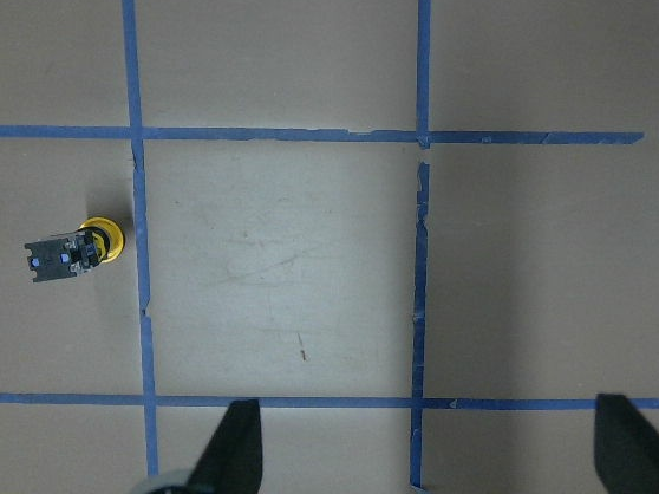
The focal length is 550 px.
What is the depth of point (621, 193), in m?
0.467
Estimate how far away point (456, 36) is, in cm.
44.7
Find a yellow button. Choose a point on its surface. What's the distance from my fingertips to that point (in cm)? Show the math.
Where the fingertips would meet: pixel (423, 409), depth ≈ 16.0 cm
Yellow button: pixel (73, 255), depth ≈ 39.9 cm
Forward = object depth − fingertip depth = 39.9 − 16.0 = 23.9 cm
Right of the fingertips ≈ -23.6 cm
Down from the fingertips ≈ -2.6 cm
Distance = √(forward² + right² + down²) = √(23.9² + (-23.6)² + (-2.6)²) = 33.7 cm
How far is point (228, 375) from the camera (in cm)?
49.1
